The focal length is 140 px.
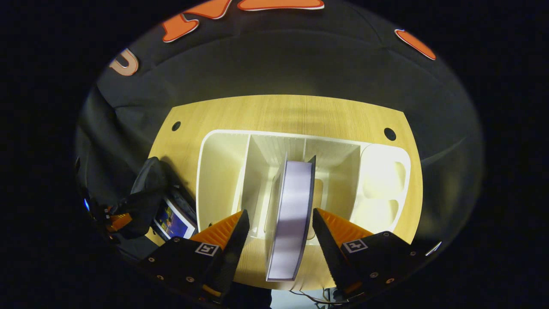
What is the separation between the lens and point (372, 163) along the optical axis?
0.533 feet

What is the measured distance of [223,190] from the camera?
0.965ft

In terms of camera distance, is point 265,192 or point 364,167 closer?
point 364,167

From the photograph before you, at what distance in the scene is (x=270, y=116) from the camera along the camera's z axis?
0.409 m

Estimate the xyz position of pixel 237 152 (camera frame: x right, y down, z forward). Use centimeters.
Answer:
(-7.9, -1.3, 28.3)

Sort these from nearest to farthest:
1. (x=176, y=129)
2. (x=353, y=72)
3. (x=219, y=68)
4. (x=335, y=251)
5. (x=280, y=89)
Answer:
(x=335, y=251) → (x=353, y=72) → (x=219, y=68) → (x=280, y=89) → (x=176, y=129)

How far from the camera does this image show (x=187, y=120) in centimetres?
47.5

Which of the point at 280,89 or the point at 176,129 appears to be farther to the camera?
the point at 176,129

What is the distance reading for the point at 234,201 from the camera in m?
0.339

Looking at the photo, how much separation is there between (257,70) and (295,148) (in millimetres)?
271

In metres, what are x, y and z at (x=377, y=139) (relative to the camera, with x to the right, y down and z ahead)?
(0.314, -0.066, 0.337)

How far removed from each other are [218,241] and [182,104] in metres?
0.692

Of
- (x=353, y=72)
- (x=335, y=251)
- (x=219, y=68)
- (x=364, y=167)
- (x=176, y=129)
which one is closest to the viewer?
(x=335, y=251)

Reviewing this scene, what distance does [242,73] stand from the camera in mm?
306

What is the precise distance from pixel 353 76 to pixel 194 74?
0.458 metres

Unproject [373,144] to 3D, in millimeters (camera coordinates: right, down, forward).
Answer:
(139, -23, 159)

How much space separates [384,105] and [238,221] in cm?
55.3

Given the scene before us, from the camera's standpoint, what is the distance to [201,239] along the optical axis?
0.249 feet

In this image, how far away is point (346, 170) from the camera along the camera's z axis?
0.212 m

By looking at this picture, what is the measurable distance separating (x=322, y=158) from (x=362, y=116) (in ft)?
0.954

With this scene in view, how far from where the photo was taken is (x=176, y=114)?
509 millimetres

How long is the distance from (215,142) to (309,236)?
30.6 centimetres

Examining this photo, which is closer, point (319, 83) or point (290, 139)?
point (290, 139)
